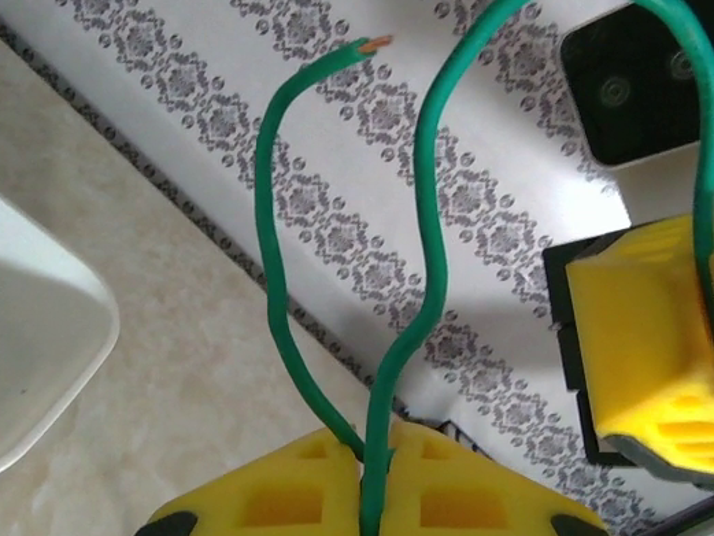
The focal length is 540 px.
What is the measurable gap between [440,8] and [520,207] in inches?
8.16

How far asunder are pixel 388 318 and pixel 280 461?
0.55m

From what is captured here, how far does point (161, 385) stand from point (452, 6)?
41.3 cm

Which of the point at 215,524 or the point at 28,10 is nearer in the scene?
the point at 215,524

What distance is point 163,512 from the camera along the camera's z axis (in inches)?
2.61

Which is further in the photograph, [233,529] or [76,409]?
[76,409]

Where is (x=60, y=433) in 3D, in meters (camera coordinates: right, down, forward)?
(-0.175, 0.098, 0.322)

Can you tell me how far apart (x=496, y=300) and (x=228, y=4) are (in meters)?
0.41

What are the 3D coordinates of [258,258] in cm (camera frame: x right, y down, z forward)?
(-11.5, -1.1, 63.2)

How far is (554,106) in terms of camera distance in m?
0.51

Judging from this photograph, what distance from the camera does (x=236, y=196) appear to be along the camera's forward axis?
609 millimetres

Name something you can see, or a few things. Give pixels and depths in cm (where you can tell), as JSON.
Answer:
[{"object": "green cable", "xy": [435, 259]}, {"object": "white bowl", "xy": [19, 365], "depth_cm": 32.7}]

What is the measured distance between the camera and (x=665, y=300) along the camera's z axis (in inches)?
3.07

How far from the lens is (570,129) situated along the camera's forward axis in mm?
510

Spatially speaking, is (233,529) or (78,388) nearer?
(233,529)

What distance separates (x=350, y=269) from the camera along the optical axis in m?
0.61

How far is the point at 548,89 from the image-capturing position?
501 mm

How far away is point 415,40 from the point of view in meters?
0.51
